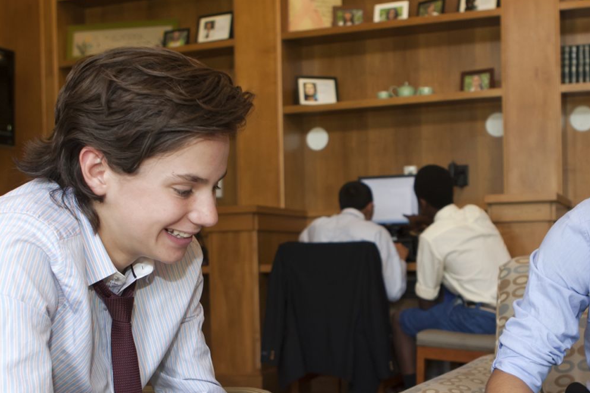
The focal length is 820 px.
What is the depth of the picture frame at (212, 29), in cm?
514.5
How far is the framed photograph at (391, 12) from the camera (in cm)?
482.8
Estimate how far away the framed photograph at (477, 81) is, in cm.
471.5
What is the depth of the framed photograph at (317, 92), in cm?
495.7
